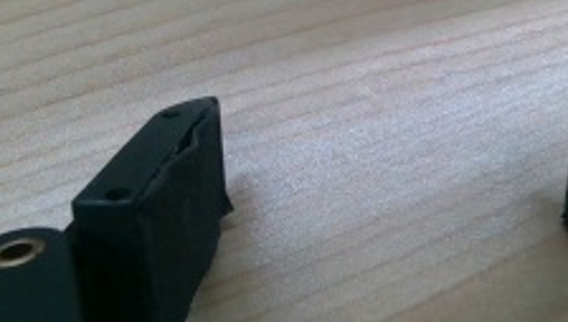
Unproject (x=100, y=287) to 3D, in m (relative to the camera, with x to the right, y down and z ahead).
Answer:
(-0.022, 0.015, 0.071)

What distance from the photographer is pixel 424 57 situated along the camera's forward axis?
11.9 centimetres

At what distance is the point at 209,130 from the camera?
86mm

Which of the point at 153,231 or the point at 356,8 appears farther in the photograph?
the point at 356,8

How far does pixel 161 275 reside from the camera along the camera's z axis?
71mm

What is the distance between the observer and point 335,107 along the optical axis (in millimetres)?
116

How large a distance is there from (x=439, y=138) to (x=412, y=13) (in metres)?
0.033

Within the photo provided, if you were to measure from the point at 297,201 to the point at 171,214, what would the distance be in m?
0.039

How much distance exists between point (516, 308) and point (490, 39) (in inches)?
2.31

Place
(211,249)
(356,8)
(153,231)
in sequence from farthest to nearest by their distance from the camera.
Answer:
(356,8) → (211,249) → (153,231)

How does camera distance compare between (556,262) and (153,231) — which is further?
(556,262)

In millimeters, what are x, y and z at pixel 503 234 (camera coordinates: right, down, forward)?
(41, 14, 102)

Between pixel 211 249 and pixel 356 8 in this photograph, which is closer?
pixel 211 249

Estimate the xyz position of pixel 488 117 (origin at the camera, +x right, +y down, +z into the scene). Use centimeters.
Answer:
(4.3, -0.9, 11.2)

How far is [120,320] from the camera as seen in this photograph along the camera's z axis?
7.2 cm

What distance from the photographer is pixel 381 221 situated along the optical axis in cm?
10.5

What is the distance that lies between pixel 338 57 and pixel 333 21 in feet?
0.033

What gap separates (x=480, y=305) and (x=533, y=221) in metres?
0.019

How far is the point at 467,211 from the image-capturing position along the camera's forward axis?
0.342 ft

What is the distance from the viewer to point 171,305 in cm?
7.4

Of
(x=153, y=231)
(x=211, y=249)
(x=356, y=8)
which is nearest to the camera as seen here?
(x=153, y=231)

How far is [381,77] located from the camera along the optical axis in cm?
11.8

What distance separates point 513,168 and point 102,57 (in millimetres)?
93
